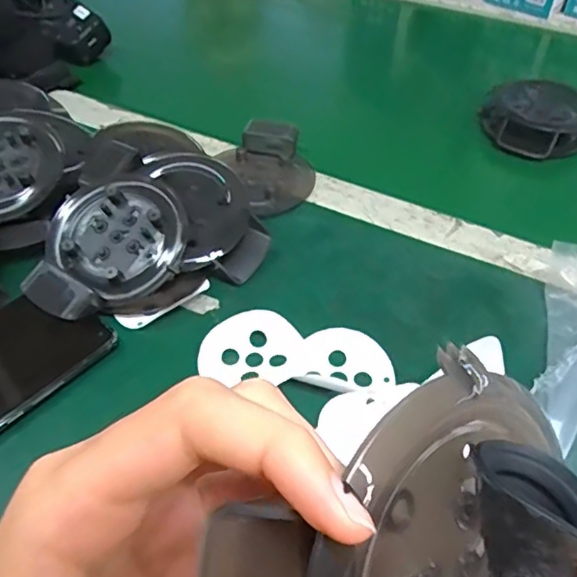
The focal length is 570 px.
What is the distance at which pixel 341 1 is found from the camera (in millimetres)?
807

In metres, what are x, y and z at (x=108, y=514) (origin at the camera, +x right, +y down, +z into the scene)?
(-0.037, 0.046, 0.116)

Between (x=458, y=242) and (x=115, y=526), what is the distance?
331 millimetres

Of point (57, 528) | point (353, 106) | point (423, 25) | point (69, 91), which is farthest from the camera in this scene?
point (353, 106)

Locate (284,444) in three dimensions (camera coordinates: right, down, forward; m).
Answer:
(-0.001, 0.029, 0.106)

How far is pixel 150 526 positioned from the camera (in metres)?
0.140

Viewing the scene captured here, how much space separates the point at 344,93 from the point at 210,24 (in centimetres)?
25.8

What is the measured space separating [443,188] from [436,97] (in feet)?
0.480

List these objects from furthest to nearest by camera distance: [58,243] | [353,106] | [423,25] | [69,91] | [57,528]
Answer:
[353,106] > [423,25] > [69,91] > [58,243] > [57,528]

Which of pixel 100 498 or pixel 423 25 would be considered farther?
pixel 423 25

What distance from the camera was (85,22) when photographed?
22.86 inches

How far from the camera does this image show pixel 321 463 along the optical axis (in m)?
0.105

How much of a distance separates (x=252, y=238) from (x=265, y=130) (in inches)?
5.16

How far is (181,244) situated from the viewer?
0.354 metres

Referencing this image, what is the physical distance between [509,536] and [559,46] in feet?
2.399

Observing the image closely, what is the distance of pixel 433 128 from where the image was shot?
88.3 centimetres

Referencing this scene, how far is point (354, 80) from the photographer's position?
919mm

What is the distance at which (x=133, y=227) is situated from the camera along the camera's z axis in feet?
1.177

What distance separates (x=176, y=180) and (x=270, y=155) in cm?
10.7

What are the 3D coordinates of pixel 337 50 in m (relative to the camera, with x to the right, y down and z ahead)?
(0.077, -0.370, 0.890)

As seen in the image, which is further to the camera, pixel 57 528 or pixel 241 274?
pixel 241 274

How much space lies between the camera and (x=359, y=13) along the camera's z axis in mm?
809

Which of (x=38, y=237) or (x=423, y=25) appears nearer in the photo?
(x=38, y=237)
